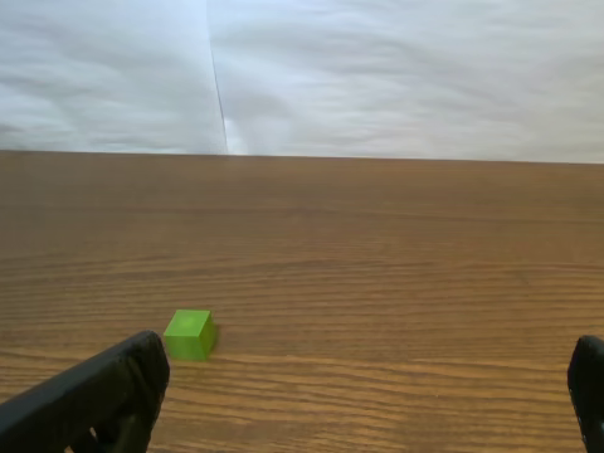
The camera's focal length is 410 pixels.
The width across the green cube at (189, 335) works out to 4 centimetres.
